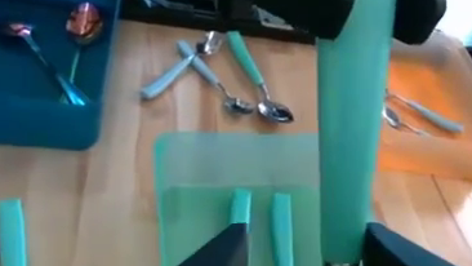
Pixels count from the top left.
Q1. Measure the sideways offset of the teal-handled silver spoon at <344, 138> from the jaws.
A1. 0.5 centimetres to the right

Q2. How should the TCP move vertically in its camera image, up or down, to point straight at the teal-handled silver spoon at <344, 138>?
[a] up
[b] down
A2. [a] up

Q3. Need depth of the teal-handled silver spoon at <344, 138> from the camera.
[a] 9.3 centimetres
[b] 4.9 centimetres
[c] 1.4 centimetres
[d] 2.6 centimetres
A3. [a] 9.3 centimetres

